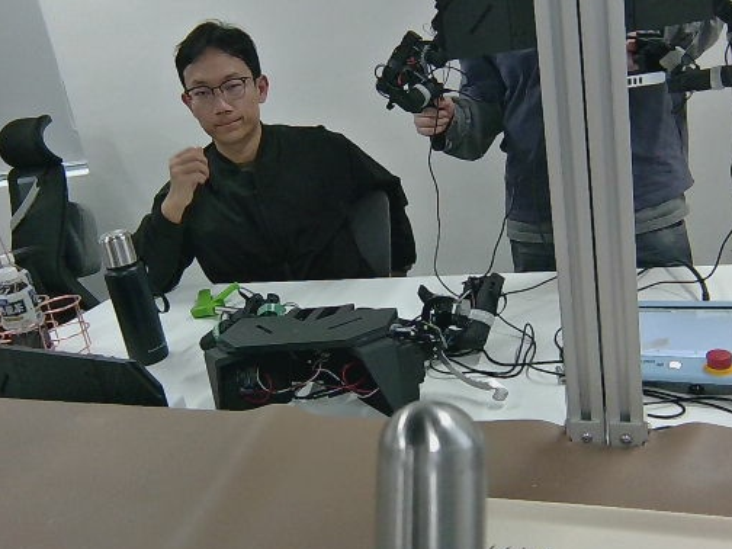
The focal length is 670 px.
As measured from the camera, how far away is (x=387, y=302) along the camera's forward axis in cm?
133.2

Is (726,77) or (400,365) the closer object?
(400,365)

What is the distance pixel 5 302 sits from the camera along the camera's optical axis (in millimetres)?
1184

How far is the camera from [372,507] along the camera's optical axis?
0.579 metres

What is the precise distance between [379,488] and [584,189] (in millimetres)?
445

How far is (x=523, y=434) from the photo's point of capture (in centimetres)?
63.8

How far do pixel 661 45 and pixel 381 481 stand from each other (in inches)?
50.20

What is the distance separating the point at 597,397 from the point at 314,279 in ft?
3.532

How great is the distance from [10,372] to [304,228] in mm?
734

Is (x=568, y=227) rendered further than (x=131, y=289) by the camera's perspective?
No

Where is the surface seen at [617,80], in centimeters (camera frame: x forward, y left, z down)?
(50.3, -19.0, -14.6)

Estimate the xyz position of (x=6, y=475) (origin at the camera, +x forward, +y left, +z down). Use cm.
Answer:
(73.6, 39.2, 21.9)

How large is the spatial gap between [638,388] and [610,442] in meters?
0.057

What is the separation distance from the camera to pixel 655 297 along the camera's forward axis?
113.7 cm

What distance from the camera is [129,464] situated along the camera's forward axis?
28.14 inches

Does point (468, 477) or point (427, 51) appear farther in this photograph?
point (427, 51)

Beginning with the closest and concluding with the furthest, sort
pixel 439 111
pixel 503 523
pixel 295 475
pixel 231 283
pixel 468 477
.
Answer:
pixel 468 477 < pixel 503 523 < pixel 295 475 < pixel 439 111 < pixel 231 283

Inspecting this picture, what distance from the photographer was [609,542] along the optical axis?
49.5 centimetres

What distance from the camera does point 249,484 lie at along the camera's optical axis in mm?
643

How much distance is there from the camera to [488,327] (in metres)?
1.019

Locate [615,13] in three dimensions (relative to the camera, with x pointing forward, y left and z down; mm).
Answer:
(488, -182, -191)

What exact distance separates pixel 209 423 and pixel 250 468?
0.120 meters

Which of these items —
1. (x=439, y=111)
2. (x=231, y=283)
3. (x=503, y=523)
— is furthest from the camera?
(x=231, y=283)
